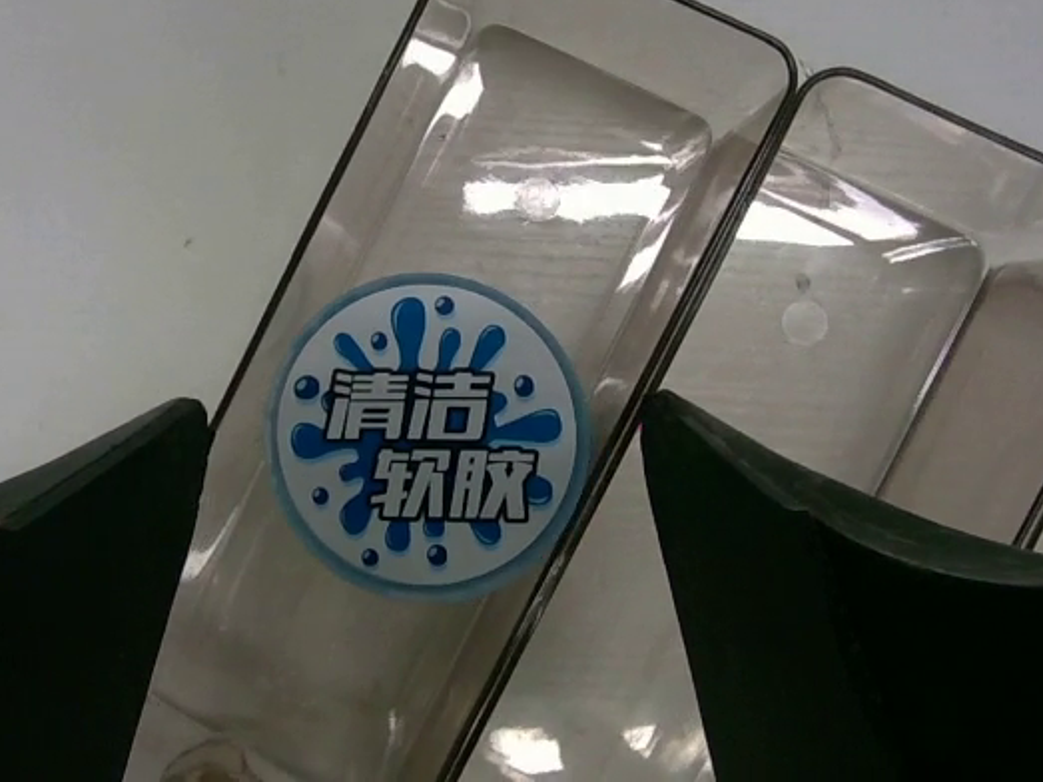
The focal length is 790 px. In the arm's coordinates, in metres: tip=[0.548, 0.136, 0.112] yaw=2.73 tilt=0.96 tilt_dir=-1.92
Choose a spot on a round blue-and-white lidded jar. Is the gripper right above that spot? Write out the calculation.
Round blue-and-white lidded jar: at (429, 431)
Spot straight below the gripper: (423, 411)
Gap right in the image ≈ 0.002 m
Gap up in the image ≈ -0.004 m
Image right, in the arm's axes = (cos(yaw), sin(yaw)) = (cos(2.73), sin(2.73)) = (-0.916, 0.400)
Image up, in the arm's axes = (-sin(yaw), cos(yaw)) = (-0.400, -0.916)
Move = gap right · image right + gap up · image up = 0.002 · (-0.916, 0.400) + (-0.004) · (-0.400, -0.916) = (0.000, 0.004) m
Goal = tip + move = (0.548, 0.136) + (0.000, 0.004) = (0.548, 0.140) m
Length of the move = √(0.000² + 0.004²) = 0.004 m
Lined up (within 0.02 m)? 0.004 < 0.02, so yes
